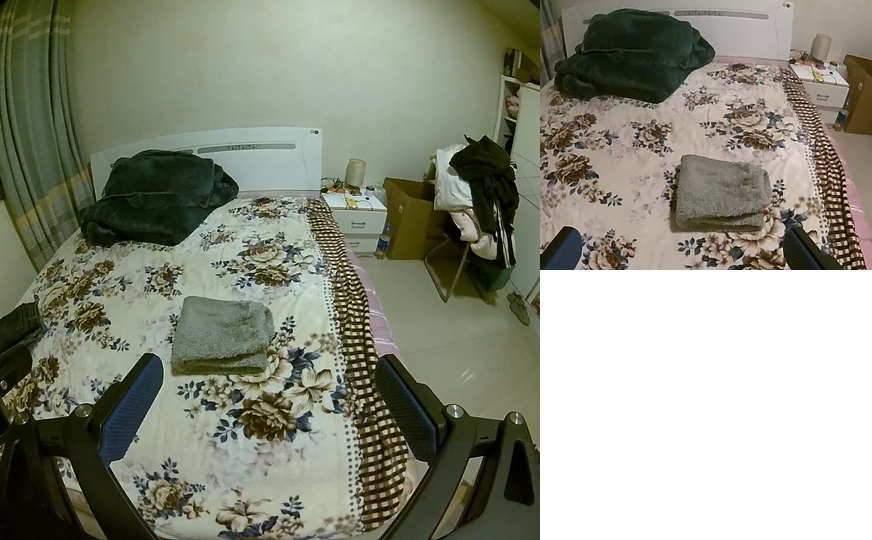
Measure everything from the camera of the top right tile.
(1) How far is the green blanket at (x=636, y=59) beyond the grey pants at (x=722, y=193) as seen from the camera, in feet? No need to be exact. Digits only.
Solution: 2
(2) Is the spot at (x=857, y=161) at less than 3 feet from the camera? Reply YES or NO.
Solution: NO.
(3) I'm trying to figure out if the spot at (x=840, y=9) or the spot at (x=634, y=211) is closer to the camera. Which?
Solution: spot at (x=634, y=211)
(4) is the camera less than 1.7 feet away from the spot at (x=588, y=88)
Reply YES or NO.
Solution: NO.
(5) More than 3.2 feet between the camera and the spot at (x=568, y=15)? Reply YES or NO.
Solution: YES.
